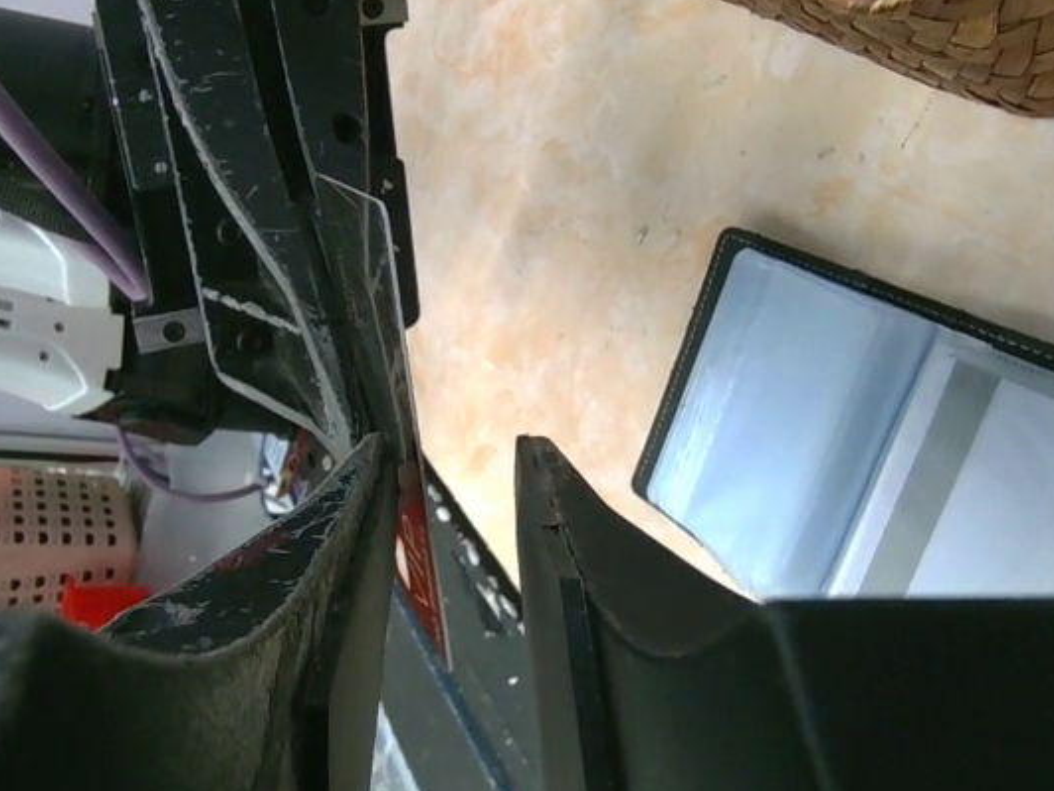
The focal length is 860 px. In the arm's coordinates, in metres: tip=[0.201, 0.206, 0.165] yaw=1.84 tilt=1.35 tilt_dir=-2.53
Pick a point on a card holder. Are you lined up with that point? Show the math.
Card holder: at (898, 452)
Going straight down, the gripper lands at: (920, 501)
Error right in the image ~ -0.004 m
Error up in the image ~ 0.013 m
Image right, in the arm's axes = (cos(yaw), sin(yaw)) = (cos(1.84), sin(1.84)) = (-0.266, 0.964)
Image up, in the arm's axes = (-sin(yaw), cos(yaw)) = (-0.964, -0.266)
Move = error right * image right + error up * image up = -0.004 * (-0.266, 0.964) + 0.013 * (-0.964, -0.266) = (-0.011, -0.007) m
Target = tip + move = (0.201, 0.206) + (-0.011, -0.007) = (0.190, 0.199) m
Length of the move = sqrt((-0.011)**2 + (-0.007)**2) = 0.013 m
Lined up (within 0.02 m)? 0.013 < 0.02, so yes
